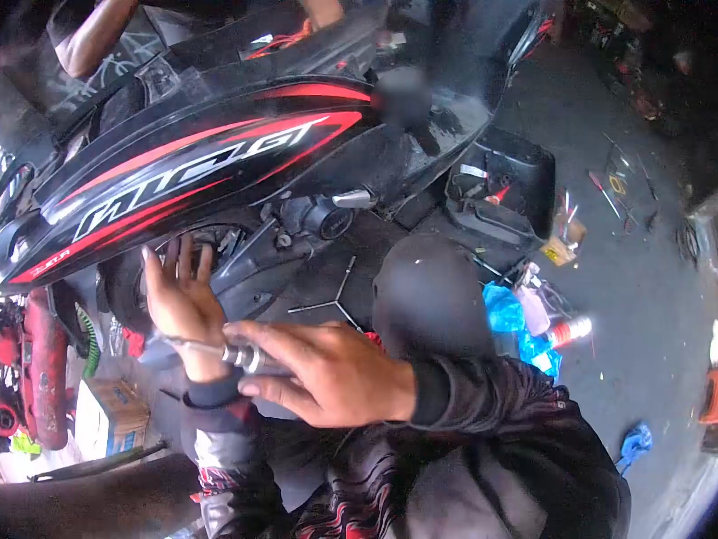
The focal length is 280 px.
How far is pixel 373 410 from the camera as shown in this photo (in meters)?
0.20

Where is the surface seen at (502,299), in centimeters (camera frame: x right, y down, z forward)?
(40.9, 8.1, 70.7)

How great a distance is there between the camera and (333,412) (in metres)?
0.18

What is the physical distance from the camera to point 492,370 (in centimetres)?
26.2

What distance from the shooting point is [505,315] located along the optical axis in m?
0.68

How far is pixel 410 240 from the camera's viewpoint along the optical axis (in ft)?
1.00

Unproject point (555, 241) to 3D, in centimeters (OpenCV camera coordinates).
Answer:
(61.8, -9.3, 70.4)

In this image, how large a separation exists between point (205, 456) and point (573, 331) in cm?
94.0

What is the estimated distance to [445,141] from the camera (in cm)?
61.8

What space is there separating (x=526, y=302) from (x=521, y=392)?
1.783ft

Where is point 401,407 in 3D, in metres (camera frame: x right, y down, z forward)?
(0.036, 0.115, 0.209)

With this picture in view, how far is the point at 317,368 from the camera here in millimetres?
170

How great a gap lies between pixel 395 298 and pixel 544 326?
2.132ft

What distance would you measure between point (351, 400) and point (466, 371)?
127 mm

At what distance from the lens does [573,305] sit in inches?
27.51

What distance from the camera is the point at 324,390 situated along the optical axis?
0.17 meters
